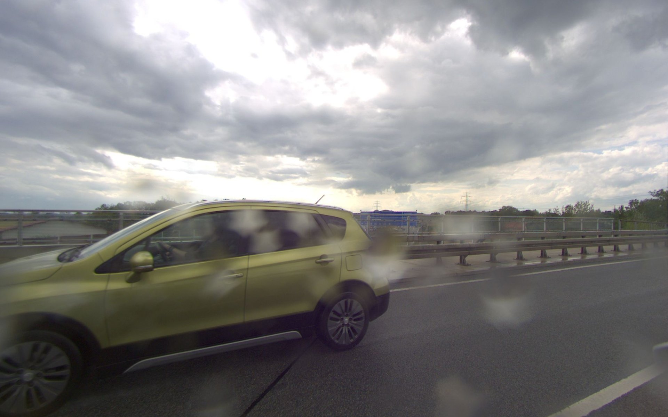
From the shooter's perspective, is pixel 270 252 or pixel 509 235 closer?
pixel 270 252

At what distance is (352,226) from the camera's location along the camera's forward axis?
12.5ft

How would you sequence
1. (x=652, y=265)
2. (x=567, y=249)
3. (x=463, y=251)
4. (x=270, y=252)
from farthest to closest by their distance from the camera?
(x=567, y=249) → (x=652, y=265) → (x=463, y=251) → (x=270, y=252)

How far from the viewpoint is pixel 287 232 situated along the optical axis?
11.2 feet

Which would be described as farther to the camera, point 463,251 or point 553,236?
point 553,236

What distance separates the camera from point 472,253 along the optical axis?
37.2ft

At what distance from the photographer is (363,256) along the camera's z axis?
3.80 meters

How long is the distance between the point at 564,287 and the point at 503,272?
4.87 ft

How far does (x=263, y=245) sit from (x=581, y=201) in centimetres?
9485

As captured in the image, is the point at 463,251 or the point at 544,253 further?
the point at 544,253

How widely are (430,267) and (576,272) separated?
660cm

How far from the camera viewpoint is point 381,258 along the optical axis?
3.93 metres

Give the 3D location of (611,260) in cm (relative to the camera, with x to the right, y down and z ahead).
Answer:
(884, 153, 1102)

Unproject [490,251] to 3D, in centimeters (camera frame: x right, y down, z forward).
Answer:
(456, 115, 1017)

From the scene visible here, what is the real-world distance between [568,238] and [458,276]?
6.68m

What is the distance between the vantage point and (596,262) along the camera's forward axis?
1040 centimetres

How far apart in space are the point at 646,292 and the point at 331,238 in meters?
6.87

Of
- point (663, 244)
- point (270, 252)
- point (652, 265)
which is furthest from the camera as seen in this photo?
point (663, 244)

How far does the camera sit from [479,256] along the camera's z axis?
34.2 ft

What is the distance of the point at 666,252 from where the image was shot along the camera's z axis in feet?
44.6

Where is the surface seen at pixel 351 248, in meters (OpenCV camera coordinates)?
(0.17, 0.40, 3.75)

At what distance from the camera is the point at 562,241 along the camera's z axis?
461 inches

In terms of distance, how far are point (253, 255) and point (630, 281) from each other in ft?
28.7
